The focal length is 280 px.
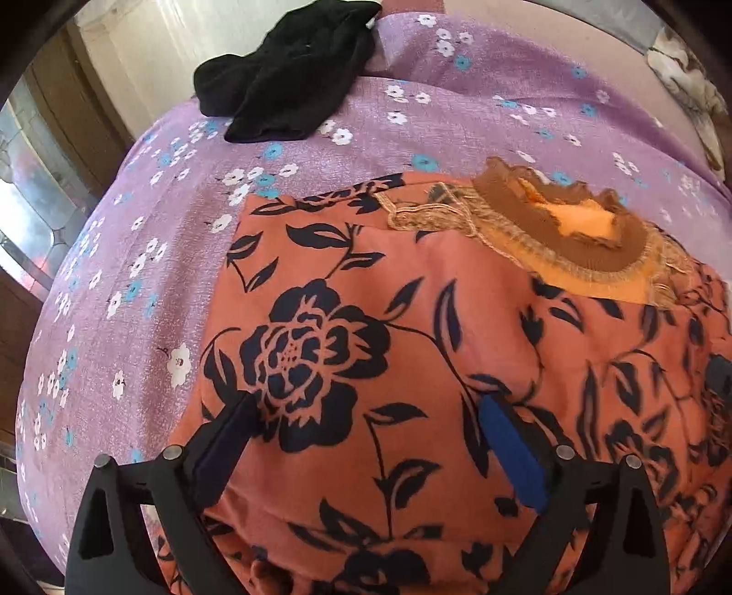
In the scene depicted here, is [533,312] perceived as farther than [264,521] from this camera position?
Yes

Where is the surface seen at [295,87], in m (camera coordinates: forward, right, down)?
(0.249, -0.084, -0.276)

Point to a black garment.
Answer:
(293, 77)

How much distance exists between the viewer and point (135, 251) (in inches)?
8.31

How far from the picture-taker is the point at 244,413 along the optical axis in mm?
96

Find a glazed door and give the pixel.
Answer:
(32, 182)

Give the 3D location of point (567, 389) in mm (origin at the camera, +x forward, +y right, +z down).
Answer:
(101, 93, 34)

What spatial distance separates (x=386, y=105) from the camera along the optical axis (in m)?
0.256

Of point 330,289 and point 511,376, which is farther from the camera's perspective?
point 330,289

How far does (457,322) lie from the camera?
0.378 ft

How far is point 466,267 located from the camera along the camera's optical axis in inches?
4.88

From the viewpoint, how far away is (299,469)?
0.093 meters

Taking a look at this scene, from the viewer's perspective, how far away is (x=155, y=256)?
19.8 centimetres

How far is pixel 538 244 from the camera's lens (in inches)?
5.88

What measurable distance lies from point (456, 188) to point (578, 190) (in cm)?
11.6

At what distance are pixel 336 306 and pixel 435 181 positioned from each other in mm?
117

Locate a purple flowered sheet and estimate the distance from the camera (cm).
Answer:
(137, 274), 19.3 cm

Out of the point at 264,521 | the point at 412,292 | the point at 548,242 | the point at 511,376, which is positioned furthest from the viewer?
the point at 548,242

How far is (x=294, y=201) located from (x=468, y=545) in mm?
212

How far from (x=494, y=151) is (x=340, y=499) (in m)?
0.283
